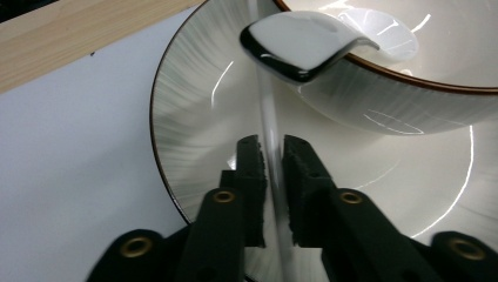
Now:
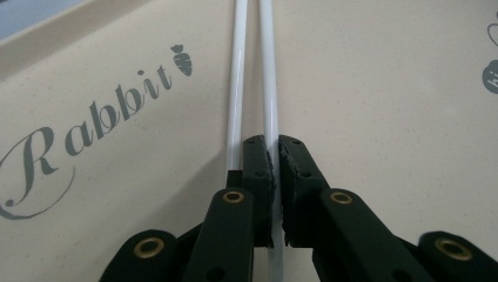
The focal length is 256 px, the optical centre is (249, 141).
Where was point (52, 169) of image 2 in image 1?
out of view
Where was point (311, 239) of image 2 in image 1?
on the gripper
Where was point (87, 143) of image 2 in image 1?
out of view
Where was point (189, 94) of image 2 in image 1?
out of view
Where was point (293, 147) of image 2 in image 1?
on the gripper
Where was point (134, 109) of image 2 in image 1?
out of view
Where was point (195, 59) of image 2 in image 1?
out of view
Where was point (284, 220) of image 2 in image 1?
on the gripper
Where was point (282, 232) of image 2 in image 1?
on the gripper
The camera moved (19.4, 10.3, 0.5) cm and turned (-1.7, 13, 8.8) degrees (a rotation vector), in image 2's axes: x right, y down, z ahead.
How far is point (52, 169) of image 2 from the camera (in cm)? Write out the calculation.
Same point in image 1: out of view, so can't triangulate
Depth by eye ≈ 10.6 cm
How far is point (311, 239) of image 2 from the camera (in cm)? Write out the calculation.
Same point in image 1: it moves with the camera, so can't triangulate
Depth by eye ≈ 7.6 cm
